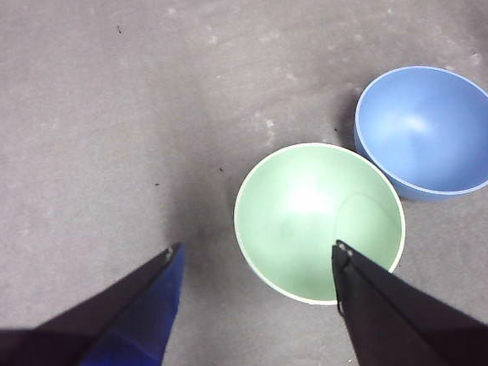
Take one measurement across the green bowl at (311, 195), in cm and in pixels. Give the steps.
Actual size ≈ 14.7 cm
Edges: (246, 260), (387, 180)
Size in pixels = √((387 - 246)² + (260 - 180)²) = 162 px
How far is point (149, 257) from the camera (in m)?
0.40
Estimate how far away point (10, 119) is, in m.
0.47
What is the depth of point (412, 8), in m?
0.55
